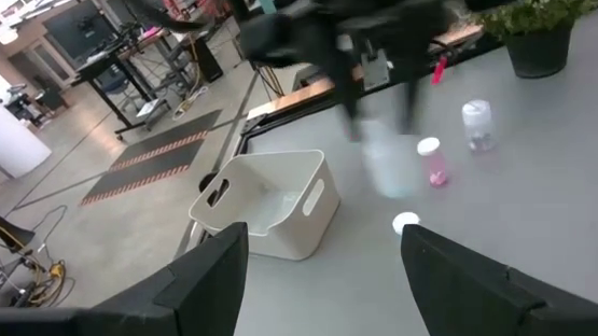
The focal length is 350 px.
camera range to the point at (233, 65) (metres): 4.2
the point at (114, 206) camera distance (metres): 2.7
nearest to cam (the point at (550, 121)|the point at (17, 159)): point at (550, 121)
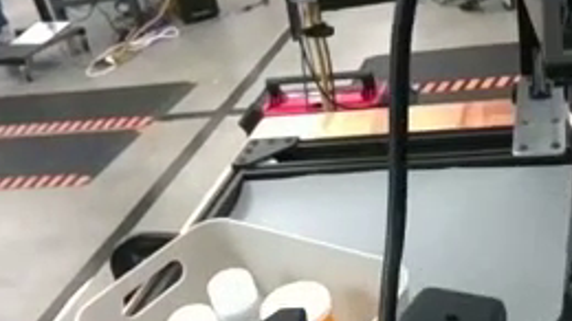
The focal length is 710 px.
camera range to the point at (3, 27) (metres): 4.2
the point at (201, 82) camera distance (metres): 3.3
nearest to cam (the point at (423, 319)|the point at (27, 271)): point at (423, 319)
